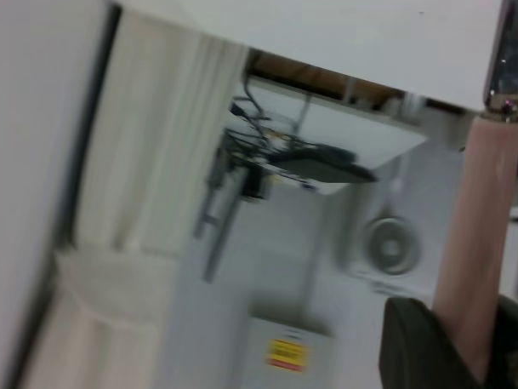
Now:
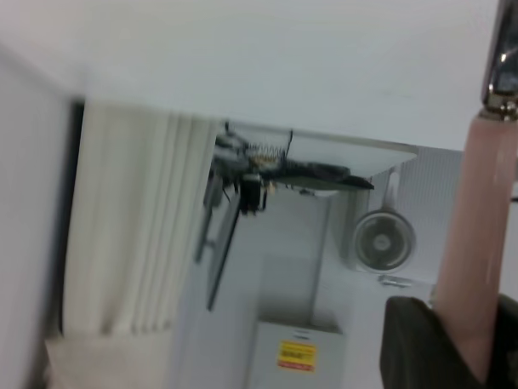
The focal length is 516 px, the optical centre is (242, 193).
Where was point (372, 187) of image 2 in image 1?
[376, 180]
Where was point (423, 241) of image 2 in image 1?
[420, 249]
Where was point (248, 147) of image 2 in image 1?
[260, 118]
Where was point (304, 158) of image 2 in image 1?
[313, 139]
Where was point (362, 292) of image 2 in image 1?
[355, 297]
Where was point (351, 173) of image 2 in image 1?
[358, 161]
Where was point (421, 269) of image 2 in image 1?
[416, 277]
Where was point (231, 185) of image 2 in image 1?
[235, 168]
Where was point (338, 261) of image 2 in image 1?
[333, 264]
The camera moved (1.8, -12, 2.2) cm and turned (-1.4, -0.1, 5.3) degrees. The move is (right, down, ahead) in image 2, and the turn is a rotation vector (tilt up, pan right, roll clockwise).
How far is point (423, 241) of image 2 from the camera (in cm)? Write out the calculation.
Same point in image 1: (420, 249)
Lens distortion: small
Corrected for the turn = (420, 249) rotated by (1.4, 0.1, -5.3) degrees = (424, 220)
Parallax in y = 220 - 241 = -21 px
Pixels from centre = 220 - 193 = 27 px
Depth = (focal length · move down - pixels from centre · move ahead) / parallax = (516 · (-12) - 27 · 2.2) / (-21) = (-6192 - 59.4) / (-21) = -6251.4 / (-21) = 297.7 cm
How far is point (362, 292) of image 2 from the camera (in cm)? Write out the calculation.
Same point in image 1: (355, 297)
Lens distortion: small
Corrected for the turn = (355, 297) rotated by (1.4, 0.1, -5.3) degrees = (364, 273)
Parallax in y = 273 - 292 = -19 px
Pixels from centre = 273 - 193 = 80 px
Depth = (focal length · move down - pixels from centre · move ahead) / parallax = (516 · (-12) - 80 · 2.2) / (-19) = (-6192 - 176) / (-19) = -6368 / (-19) = 335.2 cm
